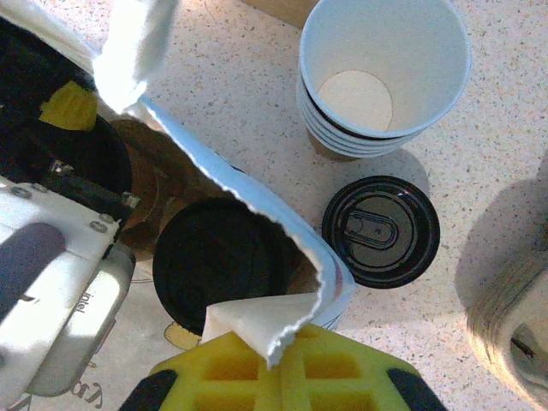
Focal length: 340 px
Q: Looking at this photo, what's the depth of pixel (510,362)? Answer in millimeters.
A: 220 millimeters.
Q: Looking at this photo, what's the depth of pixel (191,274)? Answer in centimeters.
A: 19.9 centimeters.
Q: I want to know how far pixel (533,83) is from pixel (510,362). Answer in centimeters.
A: 25.3 centimeters.
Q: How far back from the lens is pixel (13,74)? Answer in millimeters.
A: 118 millimeters.
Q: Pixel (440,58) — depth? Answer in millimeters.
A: 187 millimeters.
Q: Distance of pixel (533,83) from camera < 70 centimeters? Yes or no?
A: Yes.
